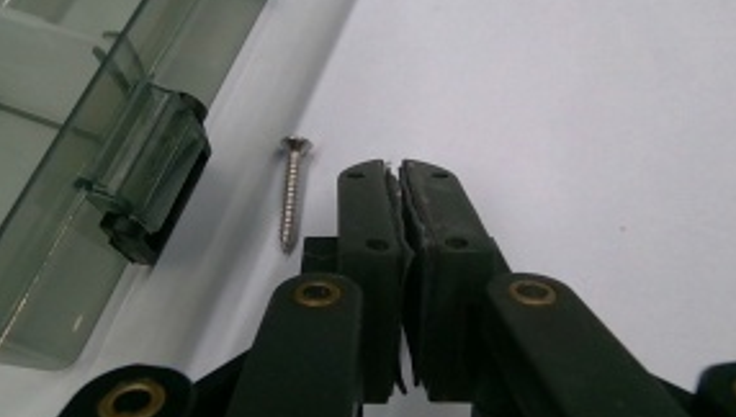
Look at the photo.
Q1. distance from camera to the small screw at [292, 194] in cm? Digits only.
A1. 11.9

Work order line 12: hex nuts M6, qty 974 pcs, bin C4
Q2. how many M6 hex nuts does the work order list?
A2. It lists 974 pcs.

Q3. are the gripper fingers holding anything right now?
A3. No, they're empty.

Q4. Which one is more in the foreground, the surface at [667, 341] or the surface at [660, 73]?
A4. surface at [667, 341]

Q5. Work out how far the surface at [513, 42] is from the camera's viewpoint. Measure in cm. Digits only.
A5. 13.7

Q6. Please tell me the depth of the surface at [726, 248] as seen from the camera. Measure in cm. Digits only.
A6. 11.9

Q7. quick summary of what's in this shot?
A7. A black two-finger gripper is over a white surface, with a metal screw lying just left of the fingers and part of a clear plastic box at the upper left.

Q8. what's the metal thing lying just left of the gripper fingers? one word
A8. Screw

